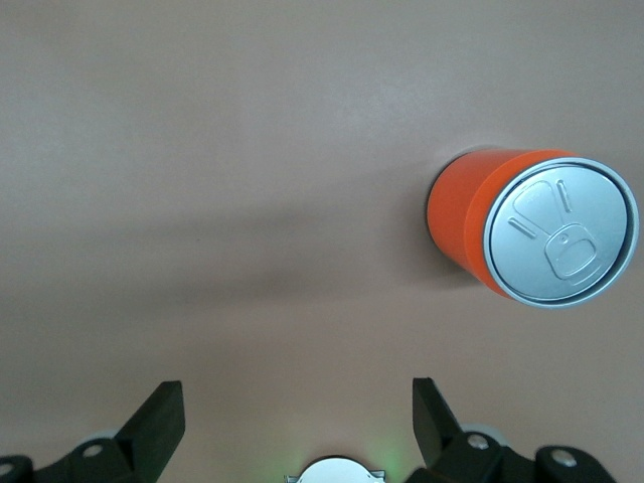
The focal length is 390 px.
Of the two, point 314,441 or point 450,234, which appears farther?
point 314,441

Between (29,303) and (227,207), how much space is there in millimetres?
376

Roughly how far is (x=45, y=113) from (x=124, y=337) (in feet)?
1.215

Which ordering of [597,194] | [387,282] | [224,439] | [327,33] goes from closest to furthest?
1. [597,194]
2. [327,33]
3. [387,282]
4. [224,439]

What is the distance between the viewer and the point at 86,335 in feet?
2.150

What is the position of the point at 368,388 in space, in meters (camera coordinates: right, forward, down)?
(0.077, 0.680, 0.255)

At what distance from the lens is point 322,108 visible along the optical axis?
0.570m

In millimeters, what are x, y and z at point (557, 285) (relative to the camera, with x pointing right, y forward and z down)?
(253, 419, 46)

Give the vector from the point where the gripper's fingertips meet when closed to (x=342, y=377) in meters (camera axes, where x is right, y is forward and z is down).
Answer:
(0.042, 0.511, 0.174)

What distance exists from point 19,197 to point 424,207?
0.629 m

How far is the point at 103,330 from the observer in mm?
654

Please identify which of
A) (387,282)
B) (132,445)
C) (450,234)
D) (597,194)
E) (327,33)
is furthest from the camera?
(387,282)

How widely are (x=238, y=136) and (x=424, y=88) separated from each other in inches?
11.04

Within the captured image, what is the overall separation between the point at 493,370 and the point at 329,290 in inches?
12.65

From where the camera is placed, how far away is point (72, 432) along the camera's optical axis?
70.1cm

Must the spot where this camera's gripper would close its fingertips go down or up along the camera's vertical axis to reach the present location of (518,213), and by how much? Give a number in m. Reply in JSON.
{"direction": "up", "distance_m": 0.090}

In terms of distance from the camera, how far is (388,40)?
1.797ft

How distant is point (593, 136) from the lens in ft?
1.894

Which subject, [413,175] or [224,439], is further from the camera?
[224,439]

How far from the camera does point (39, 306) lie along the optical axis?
642 mm

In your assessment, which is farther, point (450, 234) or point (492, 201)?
point (450, 234)

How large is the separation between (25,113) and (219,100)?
29.0 cm

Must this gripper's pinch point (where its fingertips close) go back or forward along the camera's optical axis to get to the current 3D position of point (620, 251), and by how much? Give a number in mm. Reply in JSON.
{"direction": "forward", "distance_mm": 250}

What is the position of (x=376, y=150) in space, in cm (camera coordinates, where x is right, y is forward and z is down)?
(7.8, 58.4, -13.9)

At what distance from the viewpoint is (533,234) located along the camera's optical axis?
0.404 metres

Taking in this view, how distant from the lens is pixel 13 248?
2.029 feet

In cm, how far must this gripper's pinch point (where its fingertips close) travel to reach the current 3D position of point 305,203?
45.6
